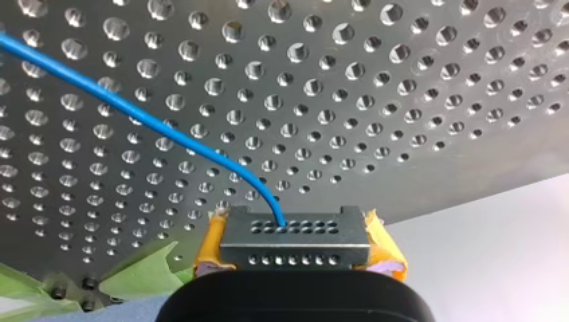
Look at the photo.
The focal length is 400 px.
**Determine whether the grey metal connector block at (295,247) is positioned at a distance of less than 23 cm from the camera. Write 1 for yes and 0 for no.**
1

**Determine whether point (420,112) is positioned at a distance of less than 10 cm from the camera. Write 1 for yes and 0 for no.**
0

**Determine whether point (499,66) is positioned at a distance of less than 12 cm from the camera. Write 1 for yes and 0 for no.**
0

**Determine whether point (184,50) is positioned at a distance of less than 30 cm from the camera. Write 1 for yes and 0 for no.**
1

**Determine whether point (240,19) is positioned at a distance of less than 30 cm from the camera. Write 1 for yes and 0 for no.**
1

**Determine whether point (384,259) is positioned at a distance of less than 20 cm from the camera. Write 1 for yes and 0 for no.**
1

